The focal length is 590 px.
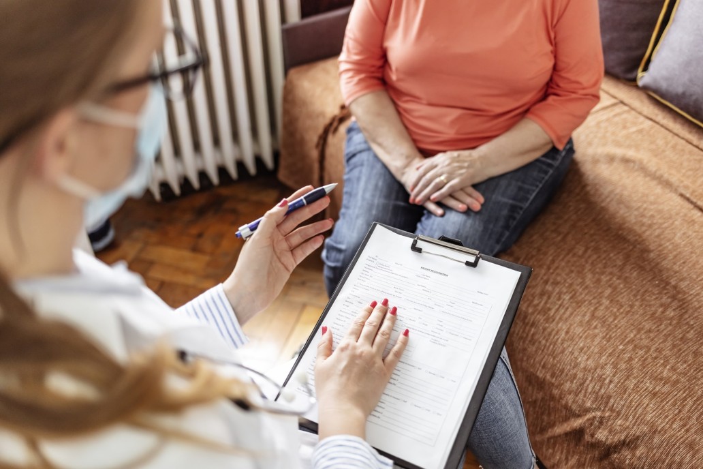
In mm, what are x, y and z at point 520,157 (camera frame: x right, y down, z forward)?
(354, -162, 1239)

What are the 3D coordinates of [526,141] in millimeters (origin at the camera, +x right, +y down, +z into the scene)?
(367, -194, 1232)

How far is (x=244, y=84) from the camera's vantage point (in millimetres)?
1771

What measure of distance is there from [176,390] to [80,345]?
8 cm

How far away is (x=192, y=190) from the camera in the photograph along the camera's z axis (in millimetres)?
1970

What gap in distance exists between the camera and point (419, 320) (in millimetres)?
829

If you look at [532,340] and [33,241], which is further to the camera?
[532,340]

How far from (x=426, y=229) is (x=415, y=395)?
20.0 inches

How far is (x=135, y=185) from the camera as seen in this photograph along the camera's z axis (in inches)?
22.2

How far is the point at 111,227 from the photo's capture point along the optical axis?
5.80ft

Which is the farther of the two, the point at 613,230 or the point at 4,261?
the point at 613,230

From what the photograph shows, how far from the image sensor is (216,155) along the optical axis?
1939mm

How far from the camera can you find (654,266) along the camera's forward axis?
1124 mm

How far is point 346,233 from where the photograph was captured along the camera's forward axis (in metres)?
1.24

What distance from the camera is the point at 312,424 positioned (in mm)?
736

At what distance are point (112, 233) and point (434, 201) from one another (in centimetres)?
104

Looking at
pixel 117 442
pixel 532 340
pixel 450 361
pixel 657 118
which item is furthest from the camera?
pixel 657 118

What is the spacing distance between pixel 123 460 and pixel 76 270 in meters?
0.20

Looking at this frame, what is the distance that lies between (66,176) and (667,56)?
1.42m

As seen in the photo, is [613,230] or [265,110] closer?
[613,230]

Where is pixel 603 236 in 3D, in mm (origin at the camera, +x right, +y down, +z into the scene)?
(507, 5, 1188)

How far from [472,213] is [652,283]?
356 millimetres

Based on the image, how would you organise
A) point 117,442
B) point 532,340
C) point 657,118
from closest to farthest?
point 117,442 < point 532,340 < point 657,118
